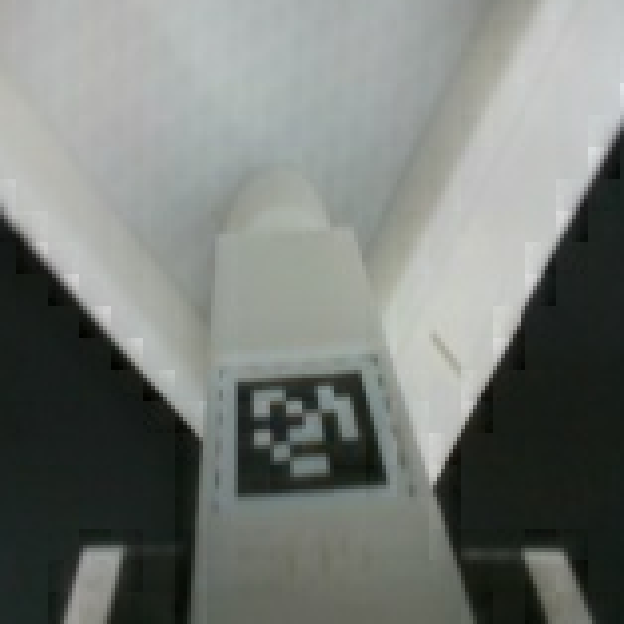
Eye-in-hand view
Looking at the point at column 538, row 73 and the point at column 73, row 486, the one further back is the point at column 73, row 486.
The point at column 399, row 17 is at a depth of 17 cm.
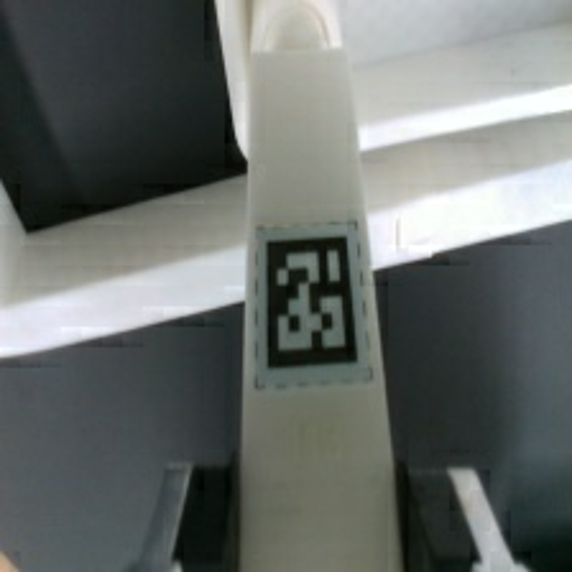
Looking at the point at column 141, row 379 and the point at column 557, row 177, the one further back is the point at column 141, row 379.
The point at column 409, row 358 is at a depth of 27 cm.
